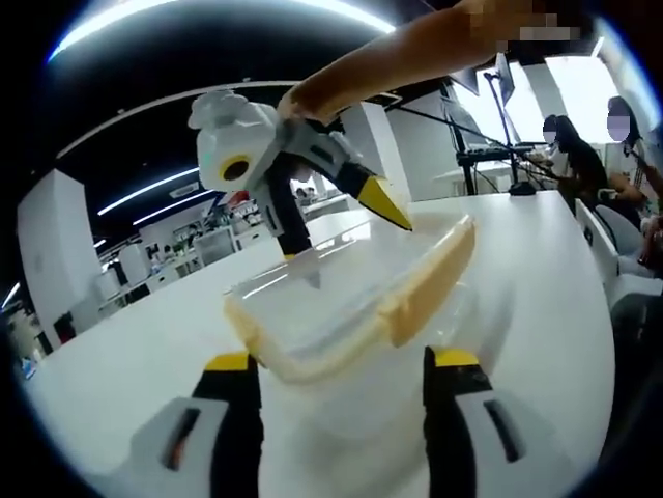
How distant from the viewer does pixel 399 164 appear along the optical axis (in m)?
4.465

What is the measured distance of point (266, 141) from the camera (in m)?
0.159

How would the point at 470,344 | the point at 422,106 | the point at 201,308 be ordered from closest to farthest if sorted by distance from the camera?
the point at 470,344 → the point at 201,308 → the point at 422,106

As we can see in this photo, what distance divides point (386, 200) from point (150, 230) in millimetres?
6504

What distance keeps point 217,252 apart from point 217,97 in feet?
7.206

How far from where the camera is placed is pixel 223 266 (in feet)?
2.587

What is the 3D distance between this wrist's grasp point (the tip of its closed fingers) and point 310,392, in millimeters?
62

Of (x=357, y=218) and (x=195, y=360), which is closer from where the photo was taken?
(x=195, y=360)

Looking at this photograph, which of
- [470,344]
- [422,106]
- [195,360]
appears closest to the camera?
[470,344]

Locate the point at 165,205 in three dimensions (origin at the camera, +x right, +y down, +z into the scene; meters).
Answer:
(-4.554, -1.126, 4.449)

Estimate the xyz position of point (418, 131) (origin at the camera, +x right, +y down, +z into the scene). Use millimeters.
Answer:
(1964, -2782, 4410)

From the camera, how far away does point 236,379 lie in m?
0.071

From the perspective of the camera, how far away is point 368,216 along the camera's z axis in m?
0.817

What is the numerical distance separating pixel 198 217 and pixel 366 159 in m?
4.632

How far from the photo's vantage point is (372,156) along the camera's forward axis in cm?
425.0

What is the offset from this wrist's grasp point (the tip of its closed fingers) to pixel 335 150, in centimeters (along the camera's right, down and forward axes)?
(0.2, -12.8, 3.8)

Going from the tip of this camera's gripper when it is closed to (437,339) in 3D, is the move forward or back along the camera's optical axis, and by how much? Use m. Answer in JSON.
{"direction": "forward", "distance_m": 0.026}

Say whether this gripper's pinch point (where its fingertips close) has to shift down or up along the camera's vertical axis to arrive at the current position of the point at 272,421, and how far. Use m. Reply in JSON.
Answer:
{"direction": "down", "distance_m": 0.073}

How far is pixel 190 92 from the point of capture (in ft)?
5.662

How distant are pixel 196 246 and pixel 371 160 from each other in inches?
146.96

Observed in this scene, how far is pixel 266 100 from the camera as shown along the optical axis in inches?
113.16

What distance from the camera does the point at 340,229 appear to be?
72.3 cm

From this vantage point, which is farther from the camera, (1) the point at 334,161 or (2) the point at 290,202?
(2) the point at 290,202

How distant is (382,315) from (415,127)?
218.65 inches

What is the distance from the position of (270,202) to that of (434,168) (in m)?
5.209

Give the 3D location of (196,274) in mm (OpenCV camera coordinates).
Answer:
(-620, 117, 826)

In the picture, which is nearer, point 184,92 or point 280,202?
point 280,202
